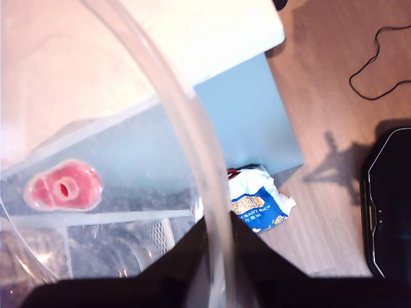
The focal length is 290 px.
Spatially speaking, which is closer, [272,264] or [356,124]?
[272,264]

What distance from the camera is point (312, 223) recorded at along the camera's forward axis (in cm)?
105.2

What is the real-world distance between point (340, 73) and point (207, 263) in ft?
3.509

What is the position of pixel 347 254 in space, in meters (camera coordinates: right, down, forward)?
(0.463, 0.328, 1.003)

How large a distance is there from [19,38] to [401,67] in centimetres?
107.2

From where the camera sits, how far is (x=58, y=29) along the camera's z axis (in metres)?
0.220

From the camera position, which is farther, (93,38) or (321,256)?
(321,256)

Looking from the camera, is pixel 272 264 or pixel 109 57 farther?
pixel 109 57

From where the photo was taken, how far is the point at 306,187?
3.473 feet

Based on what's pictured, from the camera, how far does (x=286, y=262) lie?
0.086m

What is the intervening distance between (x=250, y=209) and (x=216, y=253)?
859 mm

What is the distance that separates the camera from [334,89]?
1.020 m

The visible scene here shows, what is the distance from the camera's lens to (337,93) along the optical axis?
1.016 metres

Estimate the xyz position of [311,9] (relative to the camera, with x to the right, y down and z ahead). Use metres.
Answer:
(0.362, -0.553, 1.069)

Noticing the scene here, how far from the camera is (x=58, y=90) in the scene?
21.6 cm

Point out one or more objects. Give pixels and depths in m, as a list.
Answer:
- wooden floor [333, 147]: 1.016 m
- small blue packet [257, 206]: 0.956 m

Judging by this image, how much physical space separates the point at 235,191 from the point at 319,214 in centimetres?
37.1

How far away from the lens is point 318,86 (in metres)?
1.041
